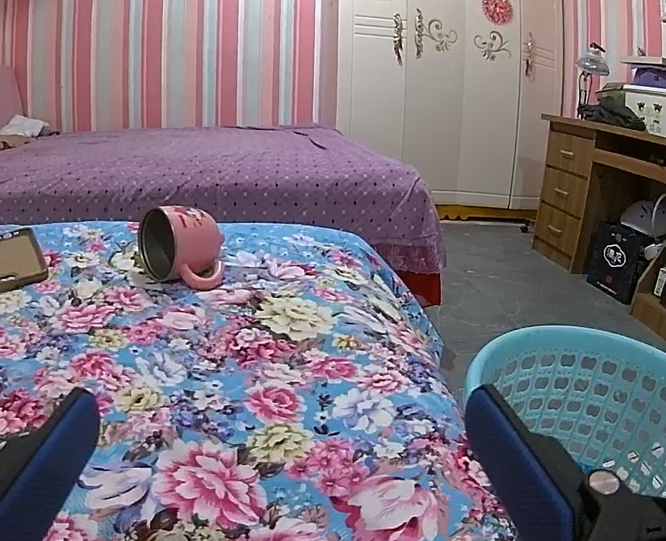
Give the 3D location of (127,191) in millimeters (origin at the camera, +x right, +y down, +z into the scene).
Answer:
(-517, -200, 1030)

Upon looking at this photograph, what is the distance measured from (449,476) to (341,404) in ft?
0.279

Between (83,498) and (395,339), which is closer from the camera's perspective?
(83,498)

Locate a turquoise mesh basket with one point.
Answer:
(620, 412)

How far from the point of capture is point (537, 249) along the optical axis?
226.5 cm

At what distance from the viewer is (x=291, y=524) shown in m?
0.193

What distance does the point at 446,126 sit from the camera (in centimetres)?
252.0

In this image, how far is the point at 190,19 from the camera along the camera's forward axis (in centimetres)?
254.0

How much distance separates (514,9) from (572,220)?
4.744 ft

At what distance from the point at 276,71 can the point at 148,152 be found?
1.690 m

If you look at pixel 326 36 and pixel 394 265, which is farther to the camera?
pixel 326 36

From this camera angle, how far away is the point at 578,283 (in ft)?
6.129

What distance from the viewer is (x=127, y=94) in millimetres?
2644

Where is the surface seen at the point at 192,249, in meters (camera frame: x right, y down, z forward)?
(-0.137, -0.020, 0.422)

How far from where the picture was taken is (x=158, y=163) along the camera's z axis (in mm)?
1166

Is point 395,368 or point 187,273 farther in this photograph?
point 187,273

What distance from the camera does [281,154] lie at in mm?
1311

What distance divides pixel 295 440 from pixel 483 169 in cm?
270.2
